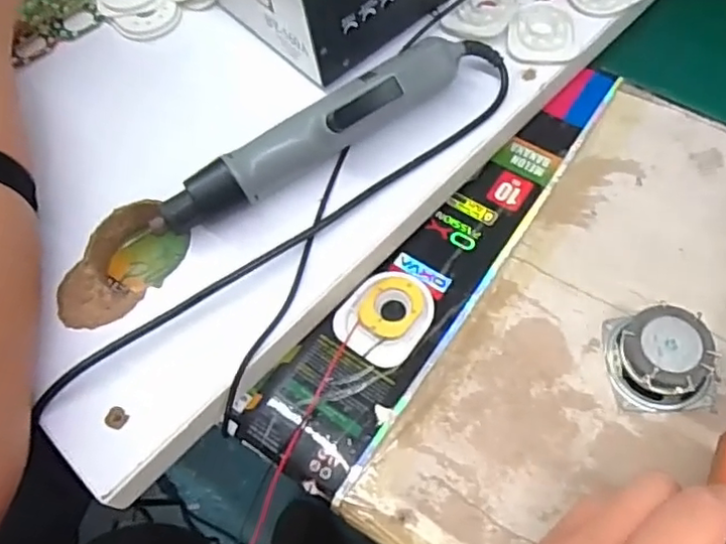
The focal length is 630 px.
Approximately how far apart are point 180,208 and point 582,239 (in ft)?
0.803

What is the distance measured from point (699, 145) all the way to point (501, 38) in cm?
15.2

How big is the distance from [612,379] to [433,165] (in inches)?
6.58

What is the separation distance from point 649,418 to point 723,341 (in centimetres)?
6.6

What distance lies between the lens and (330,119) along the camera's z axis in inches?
14.20

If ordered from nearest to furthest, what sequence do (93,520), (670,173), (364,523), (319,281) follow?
1. (364,523)
2. (319,281)
3. (670,173)
4. (93,520)

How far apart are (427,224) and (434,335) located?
78 millimetres

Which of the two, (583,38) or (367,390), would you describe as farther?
(583,38)

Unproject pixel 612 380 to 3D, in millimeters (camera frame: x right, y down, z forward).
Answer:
(140, 61, 343)

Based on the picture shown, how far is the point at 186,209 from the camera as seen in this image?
0.362m

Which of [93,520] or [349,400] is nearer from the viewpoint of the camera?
[349,400]

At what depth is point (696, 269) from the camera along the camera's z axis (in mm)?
372

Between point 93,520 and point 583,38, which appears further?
point 93,520

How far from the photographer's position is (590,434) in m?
0.335

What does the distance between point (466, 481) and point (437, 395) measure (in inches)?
1.89

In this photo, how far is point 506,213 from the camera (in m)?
0.403

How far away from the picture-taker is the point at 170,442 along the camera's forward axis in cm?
33.2

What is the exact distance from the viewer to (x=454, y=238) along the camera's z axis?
1.312 ft

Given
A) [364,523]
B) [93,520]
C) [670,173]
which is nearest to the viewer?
[364,523]

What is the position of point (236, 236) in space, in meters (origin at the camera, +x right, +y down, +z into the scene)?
(-0.078, -0.023, 0.395)

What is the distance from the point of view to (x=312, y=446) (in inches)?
13.55

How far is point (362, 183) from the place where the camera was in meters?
0.394

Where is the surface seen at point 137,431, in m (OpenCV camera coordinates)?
(-0.116, 0.082, 0.337)
